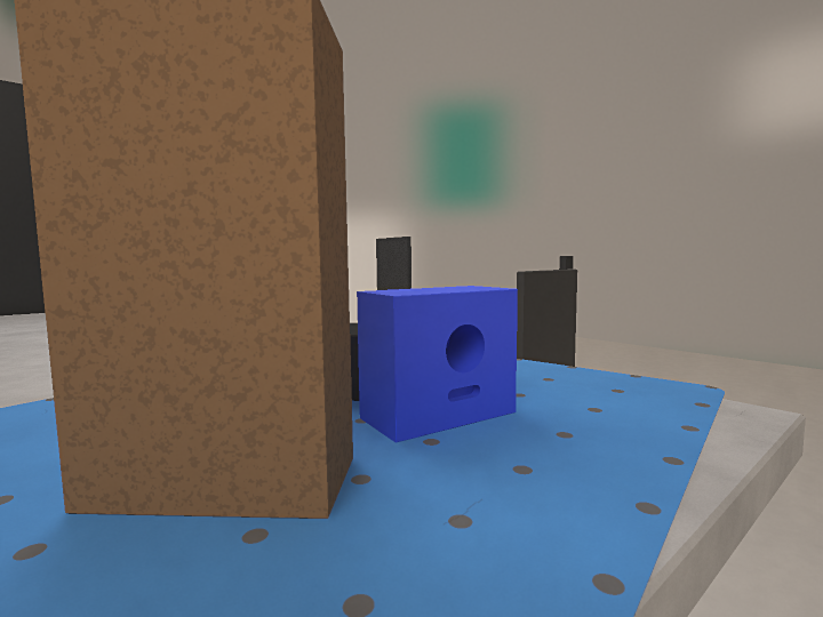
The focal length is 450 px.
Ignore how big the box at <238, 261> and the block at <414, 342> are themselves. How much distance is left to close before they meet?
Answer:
~29 millimeters
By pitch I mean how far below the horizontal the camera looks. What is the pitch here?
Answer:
~6°
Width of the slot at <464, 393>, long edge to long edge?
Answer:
~8 millimeters
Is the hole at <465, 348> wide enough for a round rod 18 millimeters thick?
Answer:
yes
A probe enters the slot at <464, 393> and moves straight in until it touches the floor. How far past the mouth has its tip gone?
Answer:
~6 millimeters
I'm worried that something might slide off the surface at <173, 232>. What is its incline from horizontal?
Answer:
~90°
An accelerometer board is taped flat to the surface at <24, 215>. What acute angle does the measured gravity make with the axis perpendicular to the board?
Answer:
~90°
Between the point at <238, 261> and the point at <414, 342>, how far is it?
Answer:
~111 millimeters
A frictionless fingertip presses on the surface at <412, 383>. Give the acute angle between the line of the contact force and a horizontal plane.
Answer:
~0°
